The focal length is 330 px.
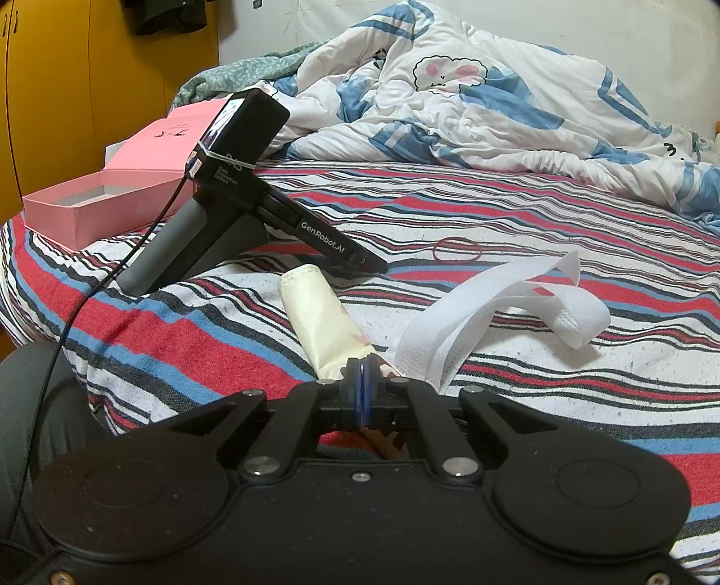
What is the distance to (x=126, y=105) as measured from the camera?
1011 mm

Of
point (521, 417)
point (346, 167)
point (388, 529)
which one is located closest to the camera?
point (388, 529)

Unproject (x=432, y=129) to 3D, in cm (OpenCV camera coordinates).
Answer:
(14.3, -33.6, 62.0)

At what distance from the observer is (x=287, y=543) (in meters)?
0.038

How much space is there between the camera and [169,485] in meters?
0.046

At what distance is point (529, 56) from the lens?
60.3cm

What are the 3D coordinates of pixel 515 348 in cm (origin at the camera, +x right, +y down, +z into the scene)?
(8.5, 3.1, 17.0)

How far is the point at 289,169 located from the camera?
60.5cm

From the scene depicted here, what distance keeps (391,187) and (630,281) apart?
0.337 meters

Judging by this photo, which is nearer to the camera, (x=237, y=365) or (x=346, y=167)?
(x=237, y=365)

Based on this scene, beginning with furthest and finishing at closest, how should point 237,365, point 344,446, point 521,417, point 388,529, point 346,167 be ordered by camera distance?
1. point 346,167
2. point 237,365
3. point 344,446
4. point 521,417
5. point 388,529

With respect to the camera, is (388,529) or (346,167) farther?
(346,167)

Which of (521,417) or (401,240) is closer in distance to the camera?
(521,417)

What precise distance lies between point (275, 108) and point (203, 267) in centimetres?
12.9

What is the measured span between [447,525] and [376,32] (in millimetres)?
899

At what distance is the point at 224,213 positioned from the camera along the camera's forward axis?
22.0 centimetres

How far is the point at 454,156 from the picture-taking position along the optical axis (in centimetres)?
62.1

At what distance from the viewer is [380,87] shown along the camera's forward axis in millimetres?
681

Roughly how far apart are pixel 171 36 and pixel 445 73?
55.24 inches

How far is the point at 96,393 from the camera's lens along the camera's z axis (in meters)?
0.143

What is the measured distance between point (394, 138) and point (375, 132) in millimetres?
43

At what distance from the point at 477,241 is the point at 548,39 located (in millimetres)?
1204

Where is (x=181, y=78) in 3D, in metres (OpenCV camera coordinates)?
(-0.904, -1.073, 1.233)
